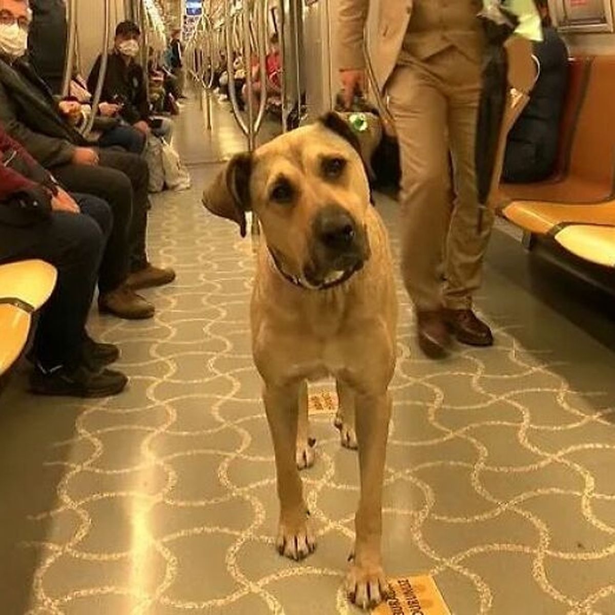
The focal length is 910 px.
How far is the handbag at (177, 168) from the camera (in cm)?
698.0
